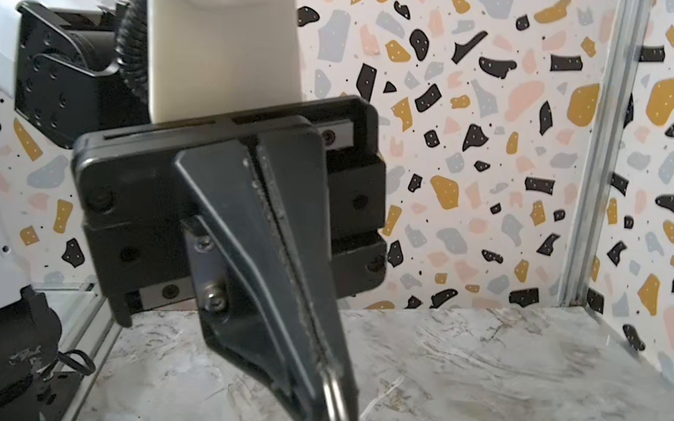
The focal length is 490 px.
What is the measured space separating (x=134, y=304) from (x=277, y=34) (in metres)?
0.10

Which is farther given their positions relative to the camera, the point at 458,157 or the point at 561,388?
the point at 458,157

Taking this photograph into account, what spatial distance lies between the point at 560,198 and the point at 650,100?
19.5 cm

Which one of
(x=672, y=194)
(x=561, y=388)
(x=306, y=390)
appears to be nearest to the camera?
(x=306, y=390)

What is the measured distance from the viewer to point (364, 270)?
18.7 cm

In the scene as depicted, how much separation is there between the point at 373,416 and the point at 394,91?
438 millimetres

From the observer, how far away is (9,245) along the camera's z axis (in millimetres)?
426

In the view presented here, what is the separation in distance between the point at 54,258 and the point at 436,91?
638 millimetres

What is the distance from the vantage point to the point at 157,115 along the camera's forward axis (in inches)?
6.17

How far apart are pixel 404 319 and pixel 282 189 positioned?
0.64 m

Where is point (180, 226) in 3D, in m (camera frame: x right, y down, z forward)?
(-0.050, 0.004, 0.158)

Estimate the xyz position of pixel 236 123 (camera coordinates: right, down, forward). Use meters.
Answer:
(-0.033, -0.027, 0.162)

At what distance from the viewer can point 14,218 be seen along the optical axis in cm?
75.0

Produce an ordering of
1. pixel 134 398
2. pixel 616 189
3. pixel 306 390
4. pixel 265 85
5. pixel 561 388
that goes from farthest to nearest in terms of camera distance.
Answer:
pixel 616 189
pixel 561 388
pixel 134 398
pixel 265 85
pixel 306 390

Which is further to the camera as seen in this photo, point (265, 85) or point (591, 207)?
point (591, 207)

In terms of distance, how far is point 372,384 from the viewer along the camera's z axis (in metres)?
0.60

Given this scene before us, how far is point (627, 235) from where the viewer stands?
748 millimetres

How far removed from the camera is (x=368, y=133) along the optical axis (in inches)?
7.07

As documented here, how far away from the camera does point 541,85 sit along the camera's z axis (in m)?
0.76

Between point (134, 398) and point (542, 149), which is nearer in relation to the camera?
point (134, 398)

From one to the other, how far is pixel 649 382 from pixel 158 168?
71.2 cm

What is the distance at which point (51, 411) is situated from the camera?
20.62 inches

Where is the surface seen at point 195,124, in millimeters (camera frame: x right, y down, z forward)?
(-45, -26, 157)
